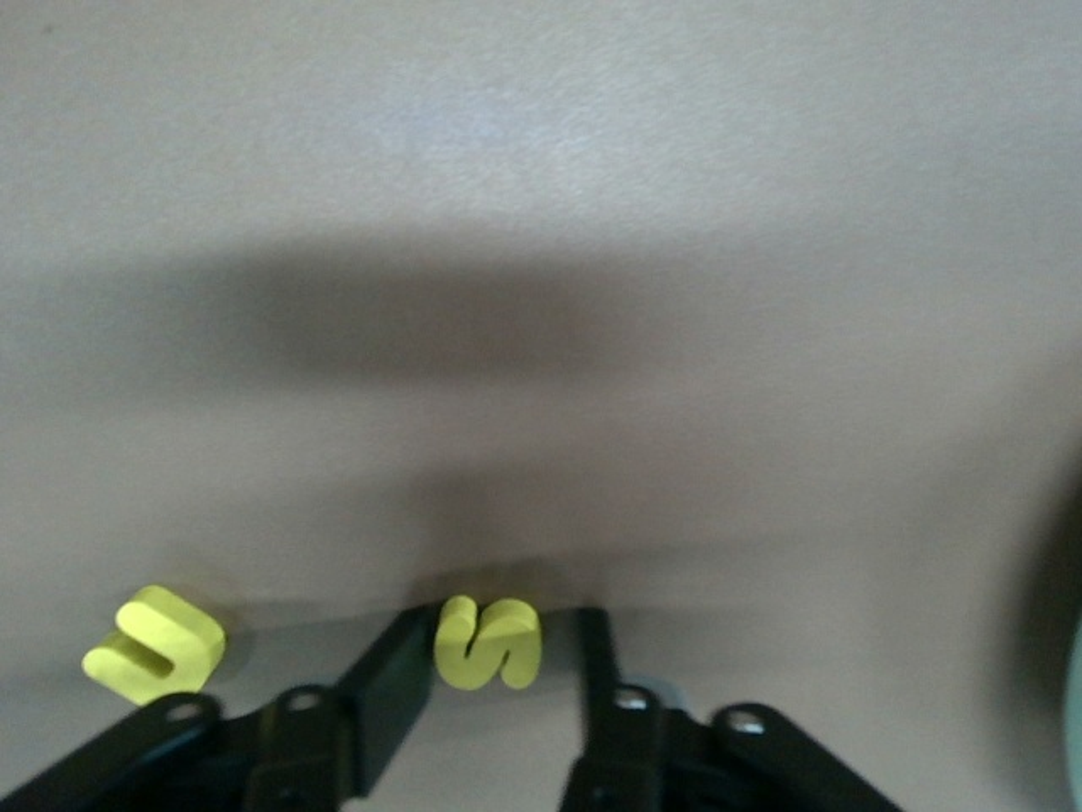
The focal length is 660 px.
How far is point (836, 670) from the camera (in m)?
0.160
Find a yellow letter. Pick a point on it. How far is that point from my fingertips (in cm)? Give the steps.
Where the fingertips would meet: pixel (502, 647), depth ≈ 16.4 cm
Yellow letter: pixel (504, 647), depth ≈ 14.7 cm
Forward = object depth - fingertip depth = 14.7 - 16.4 = -1.7 cm
Right of the fingertips ≈ 0.2 cm
Down from the fingertips ≈ -0.6 cm
Straight-line distance = √(forward² + right² + down²) = √((-1.7)² + 0.2² + (-0.6)²) = 1.8 cm
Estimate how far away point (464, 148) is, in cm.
12.7
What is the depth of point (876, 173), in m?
0.132
